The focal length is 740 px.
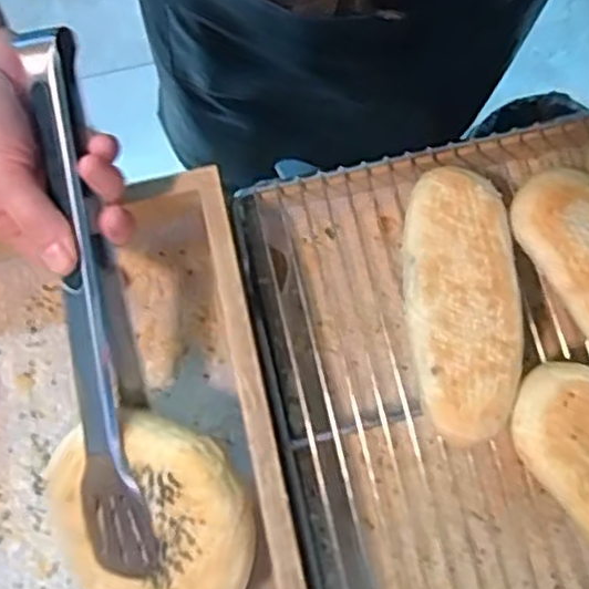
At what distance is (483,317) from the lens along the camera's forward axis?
41.4 centimetres

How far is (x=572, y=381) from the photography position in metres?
0.410

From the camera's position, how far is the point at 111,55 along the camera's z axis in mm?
1498

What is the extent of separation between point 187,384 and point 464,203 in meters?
0.204

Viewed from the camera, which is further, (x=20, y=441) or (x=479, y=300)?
(x=20, y=441)

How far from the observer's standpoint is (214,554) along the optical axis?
1.264ft

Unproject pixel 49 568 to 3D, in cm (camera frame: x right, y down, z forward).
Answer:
(-14.4, 15.7, 46.7)

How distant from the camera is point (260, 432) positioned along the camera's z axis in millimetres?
398

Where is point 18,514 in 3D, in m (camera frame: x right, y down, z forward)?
(-0.165, 0.128, 0.470)

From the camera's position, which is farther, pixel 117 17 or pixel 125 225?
pixel 117 17

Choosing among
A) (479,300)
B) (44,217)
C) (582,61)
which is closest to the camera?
(44,217)

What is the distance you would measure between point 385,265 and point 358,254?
0.065 feet

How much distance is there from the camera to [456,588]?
466mm

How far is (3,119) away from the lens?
1.089 feet

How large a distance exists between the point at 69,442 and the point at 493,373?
22.9cm

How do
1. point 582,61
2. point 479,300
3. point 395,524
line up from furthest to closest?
point 582,61 > point 395,524 > point 479,300

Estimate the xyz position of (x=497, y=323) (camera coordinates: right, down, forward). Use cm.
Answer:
(11.2, 1.4, 41.3)

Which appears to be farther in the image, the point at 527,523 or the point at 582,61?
the point at 582,61

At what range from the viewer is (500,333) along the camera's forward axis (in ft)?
1.352

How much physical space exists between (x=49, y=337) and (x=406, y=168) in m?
0.251

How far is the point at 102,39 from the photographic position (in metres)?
1.477

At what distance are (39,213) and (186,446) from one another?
0.446ft

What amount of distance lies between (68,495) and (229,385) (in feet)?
0.376
